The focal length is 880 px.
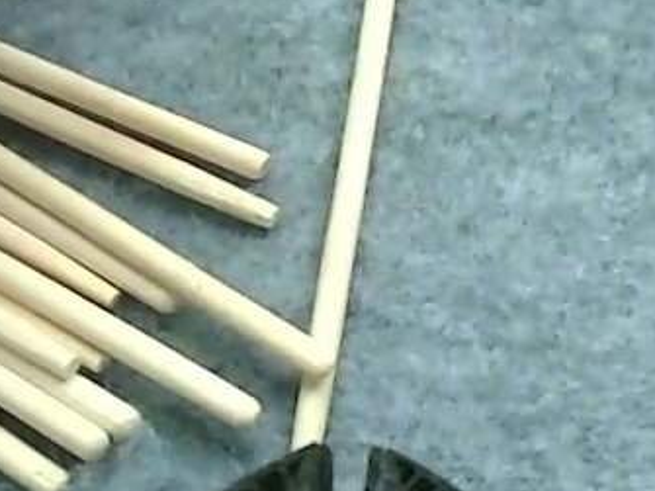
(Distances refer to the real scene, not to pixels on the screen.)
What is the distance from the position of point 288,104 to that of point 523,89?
0.148 ft

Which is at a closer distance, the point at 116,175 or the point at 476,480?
the point at 476,480

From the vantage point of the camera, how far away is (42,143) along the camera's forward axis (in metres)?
0.171

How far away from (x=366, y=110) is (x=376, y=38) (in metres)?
0.015

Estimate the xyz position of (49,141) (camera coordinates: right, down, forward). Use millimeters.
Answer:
(-52, -19, 171)

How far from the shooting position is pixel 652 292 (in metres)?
0.154

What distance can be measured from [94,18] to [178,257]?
0.056 meters

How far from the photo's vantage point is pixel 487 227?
161 millimetres

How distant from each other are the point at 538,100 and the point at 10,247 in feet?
0.329

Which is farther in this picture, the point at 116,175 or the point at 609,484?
the point at 116,175

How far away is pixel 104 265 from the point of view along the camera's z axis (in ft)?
0.518

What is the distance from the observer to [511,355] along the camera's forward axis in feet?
0.500

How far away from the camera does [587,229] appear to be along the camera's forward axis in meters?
0.159

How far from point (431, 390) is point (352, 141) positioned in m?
0.048

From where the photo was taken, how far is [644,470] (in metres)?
0.144

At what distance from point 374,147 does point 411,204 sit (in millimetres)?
13

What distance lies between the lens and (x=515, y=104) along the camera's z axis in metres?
0.168

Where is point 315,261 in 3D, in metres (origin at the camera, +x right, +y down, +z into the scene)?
(-0.002, 0.003, 0.160)

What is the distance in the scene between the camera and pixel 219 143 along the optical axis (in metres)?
0.164

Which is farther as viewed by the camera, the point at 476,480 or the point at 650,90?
the point at 650,90

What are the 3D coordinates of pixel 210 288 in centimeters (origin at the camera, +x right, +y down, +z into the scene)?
(-2.0, 0.7, 15.3)
